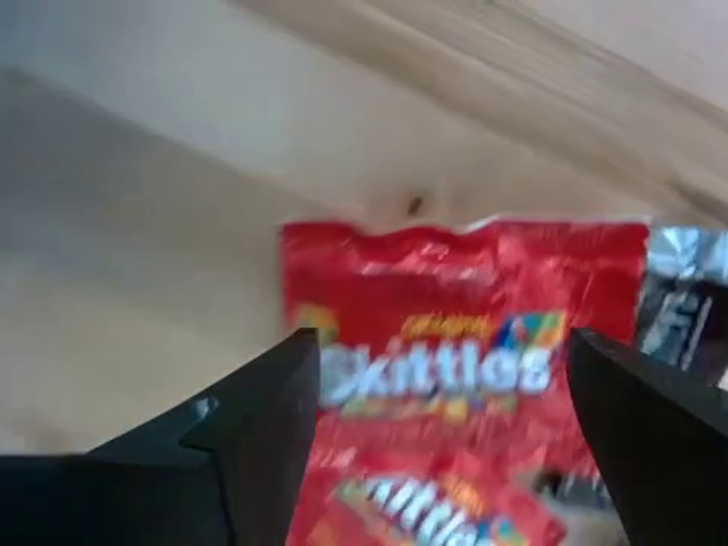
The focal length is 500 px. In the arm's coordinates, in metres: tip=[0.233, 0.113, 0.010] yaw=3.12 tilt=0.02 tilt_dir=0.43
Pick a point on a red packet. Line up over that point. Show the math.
Red packet: at (466, 364)
Going straight down, the gripper lands at: (454, 327)
Offset right in the image ≈ 0.004 m
Offset up in the image ≈ -0.010 m
Image right, in the arm's axes = (cos(yaw), sin(yaw)) = (cos(3.12), sin(3.12)) = (-1.000, 0.022)
Image up, in the arm's axes = (-sin(yaw), cos(yaw)) = (-0.022, -1.000)
Move = offset right × image right + offset up × image up = 0.004 × (-1.000, 0.022) + (-0.010) × (-0.022, -1.000) = (-0.004, 0.010) m
Target = tip + move = (0.233, 0.113) + (-0.004, 0.010) = (0.229, 0.123) m
Length of the move = √((-0.004)² + 0.010²) = 0.011 m
Already lined up (within 0.02 m)? 0.011 < 0.02, so yes
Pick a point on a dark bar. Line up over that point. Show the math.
Dark bar: at (701, 296)
Going straight down, the gripper lands at: (454, 327)
Offset right in the image ≈ 0.060 m
Offset up in the image ≈ 0.008 m
Image right, in the arm's axes = (cos(yaw), sin(yaw)) = (cos(3.12), sin(3.12)) = (-1.000, 0.022)
Image up, in the arm's axes = (-sin(yaw), cos(yaw)) = (-0.022, -1.000)
Move = offset right × image right + offset up × image up = 0.060 × (-1.000, 0.022) + 0.008 × (-0.022, -1.000) = (-0.060, -0.007) m
Target = tip + move = (0.233, 0.113) + (-0.060, -0.007) = (0.173, 0.106) m
Length of the move = √((-0.060)² + (-0.007)²) = 0.060 m
Already lined up (within 0.02 m)? 0.060 ≥ 0.02, so no
